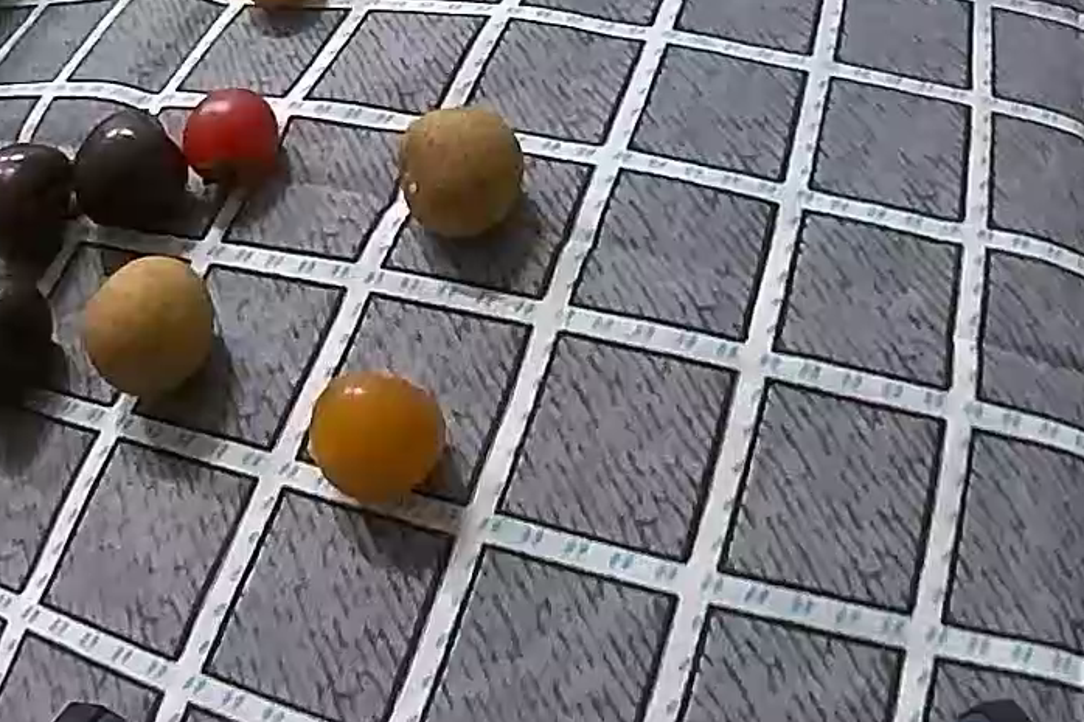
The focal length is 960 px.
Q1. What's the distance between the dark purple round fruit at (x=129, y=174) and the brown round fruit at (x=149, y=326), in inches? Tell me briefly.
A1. 1.9 inches or so.

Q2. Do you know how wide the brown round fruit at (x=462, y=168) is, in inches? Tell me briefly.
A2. Around 0.9 inches across.

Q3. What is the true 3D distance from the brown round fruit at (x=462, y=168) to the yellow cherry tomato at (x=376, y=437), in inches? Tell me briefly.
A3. approx 2.2 inches

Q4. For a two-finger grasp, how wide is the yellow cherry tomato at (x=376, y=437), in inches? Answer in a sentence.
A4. I'd say 0.9 inches.

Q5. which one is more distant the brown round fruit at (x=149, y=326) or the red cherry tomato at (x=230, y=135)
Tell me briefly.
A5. The red cherry tomato, by depth.

